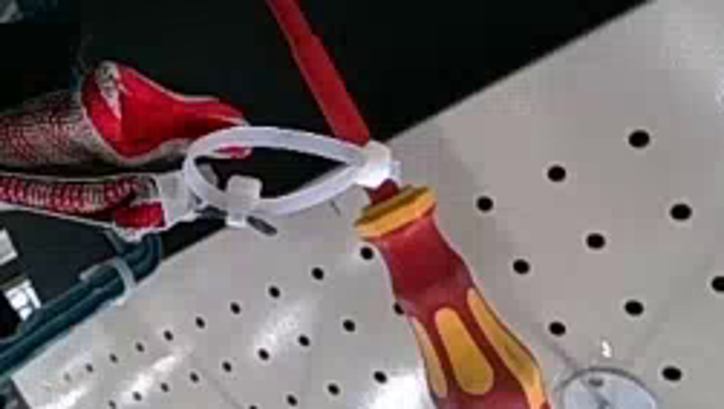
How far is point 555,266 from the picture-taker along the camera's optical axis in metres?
0.254

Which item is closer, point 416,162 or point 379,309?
point 416,162

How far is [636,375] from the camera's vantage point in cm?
25.8

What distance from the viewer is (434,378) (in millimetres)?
192

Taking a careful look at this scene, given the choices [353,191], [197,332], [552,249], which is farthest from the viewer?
[197,332]

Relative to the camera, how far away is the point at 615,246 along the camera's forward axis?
24.3 centimetres

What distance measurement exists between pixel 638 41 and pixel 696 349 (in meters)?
0.114

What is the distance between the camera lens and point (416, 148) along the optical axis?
0.257 m

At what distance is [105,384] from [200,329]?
108mm

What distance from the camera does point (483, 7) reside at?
0.783 feet

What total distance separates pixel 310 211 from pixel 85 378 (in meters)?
0.230

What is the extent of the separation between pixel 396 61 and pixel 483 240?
80 mm

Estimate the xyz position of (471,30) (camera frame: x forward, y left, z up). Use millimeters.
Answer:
(243, -40, 66)

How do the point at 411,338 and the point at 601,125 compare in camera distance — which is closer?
the point at 601,125

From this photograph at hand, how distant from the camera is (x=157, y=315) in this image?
351 mm

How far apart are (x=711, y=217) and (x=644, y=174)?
2.5 cm

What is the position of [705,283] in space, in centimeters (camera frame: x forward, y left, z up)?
(23.7, -11.7, -2.7)

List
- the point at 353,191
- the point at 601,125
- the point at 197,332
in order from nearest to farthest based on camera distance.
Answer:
the point at 601,125, the point at 353,191, the point at 197,332

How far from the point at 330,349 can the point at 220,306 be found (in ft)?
0.211

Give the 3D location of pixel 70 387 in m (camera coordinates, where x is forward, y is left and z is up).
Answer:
(0.412, 0.202, -0.128)

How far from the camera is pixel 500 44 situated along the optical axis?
241 mm

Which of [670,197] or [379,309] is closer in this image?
[670,197]

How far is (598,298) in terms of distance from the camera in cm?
25.2
